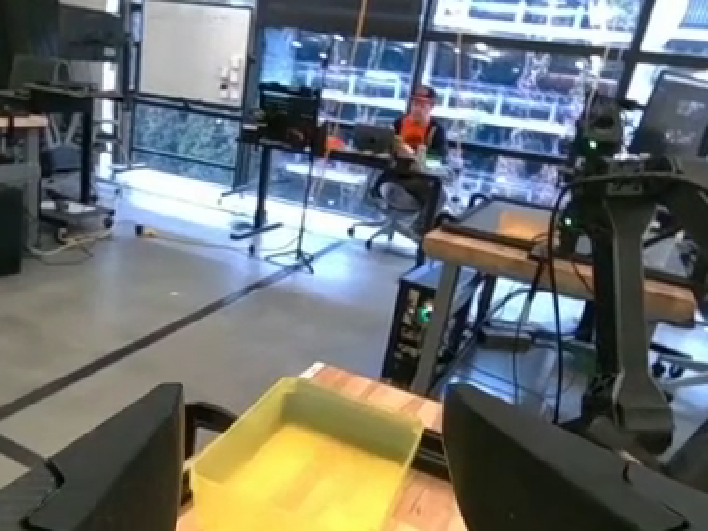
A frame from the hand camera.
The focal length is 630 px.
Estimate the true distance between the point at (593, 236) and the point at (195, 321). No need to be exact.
About 260 centimetres

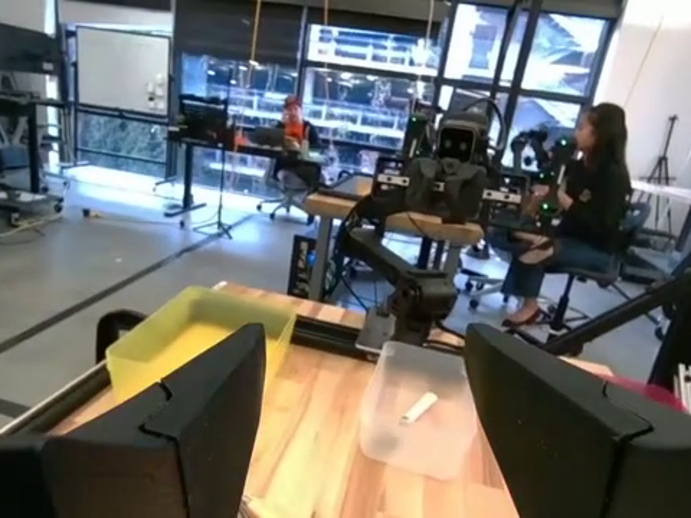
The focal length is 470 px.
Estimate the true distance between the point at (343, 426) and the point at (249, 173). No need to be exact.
About 440 centimetres

